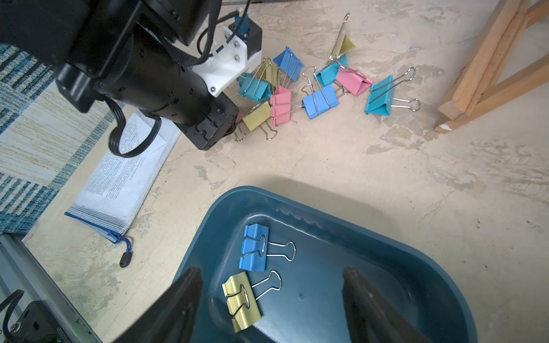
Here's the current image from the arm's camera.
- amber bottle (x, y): not in the image
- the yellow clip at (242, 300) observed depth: 8.5 inches
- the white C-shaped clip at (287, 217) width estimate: white C-shaped clip not found
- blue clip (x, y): (254, 252)
